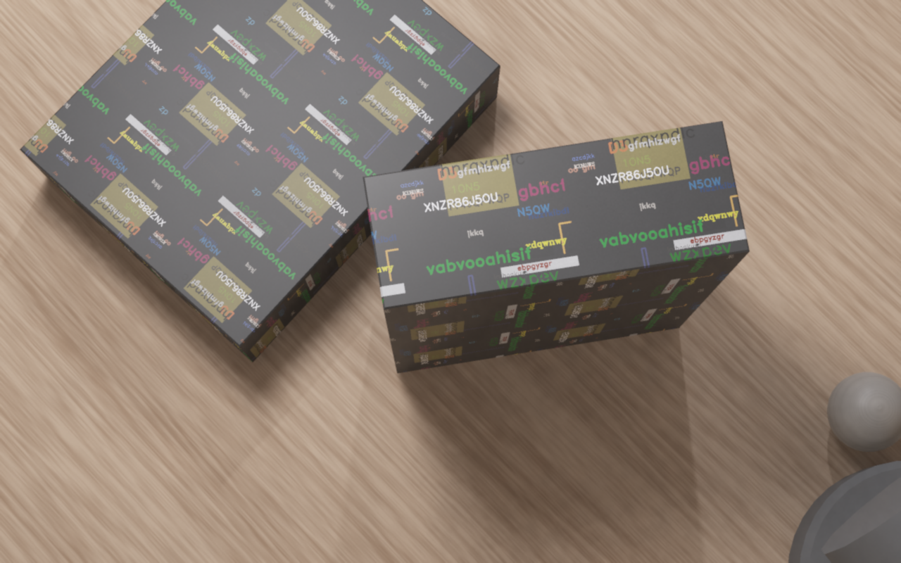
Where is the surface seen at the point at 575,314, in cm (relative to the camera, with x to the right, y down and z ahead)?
(6.1, 1.6, 72.7)

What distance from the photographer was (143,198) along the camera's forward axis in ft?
2.576

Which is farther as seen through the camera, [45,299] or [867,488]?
[45,299]

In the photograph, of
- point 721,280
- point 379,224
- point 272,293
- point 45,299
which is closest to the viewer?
point 379,224

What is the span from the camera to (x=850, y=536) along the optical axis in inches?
27.06

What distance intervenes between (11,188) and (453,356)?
271 millimetres

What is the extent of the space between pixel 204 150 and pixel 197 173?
0.52 inches

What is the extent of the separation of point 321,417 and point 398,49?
0.205 m

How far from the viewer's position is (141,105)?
795mm

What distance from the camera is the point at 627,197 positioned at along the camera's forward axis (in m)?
0.642

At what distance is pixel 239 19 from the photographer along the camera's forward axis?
80.5cm

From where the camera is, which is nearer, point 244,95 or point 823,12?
point 244,95

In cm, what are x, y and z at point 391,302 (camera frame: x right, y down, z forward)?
(-2.5, 0.9, 63.2)

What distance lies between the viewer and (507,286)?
2.079 feet

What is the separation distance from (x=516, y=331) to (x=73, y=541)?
0.883 ft

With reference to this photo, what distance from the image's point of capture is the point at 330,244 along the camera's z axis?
78.1 cm

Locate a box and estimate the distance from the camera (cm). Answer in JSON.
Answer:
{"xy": [260, 142], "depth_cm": 79.2}

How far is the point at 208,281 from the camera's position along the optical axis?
0.776 meters
